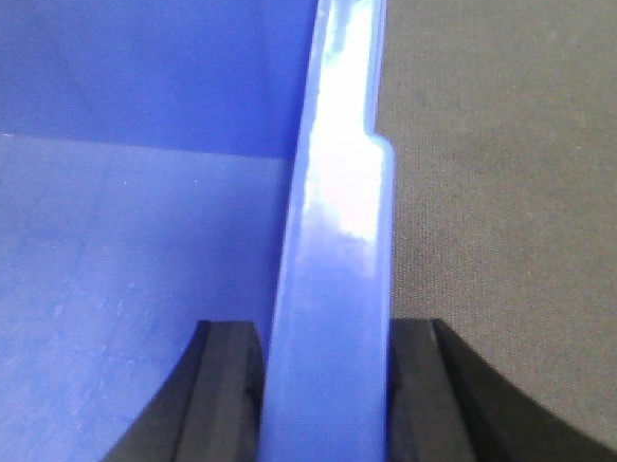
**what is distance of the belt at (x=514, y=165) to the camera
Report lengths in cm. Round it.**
Approximately 37 cm

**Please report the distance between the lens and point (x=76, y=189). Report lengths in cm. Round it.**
Approximately 31 cm

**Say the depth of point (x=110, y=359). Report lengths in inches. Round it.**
Approximately 11 in

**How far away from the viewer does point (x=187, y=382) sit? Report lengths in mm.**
Approximately 93 mm

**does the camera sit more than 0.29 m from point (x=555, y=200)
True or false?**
True

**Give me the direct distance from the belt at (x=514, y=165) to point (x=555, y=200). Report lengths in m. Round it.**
Approximately 0.04 m

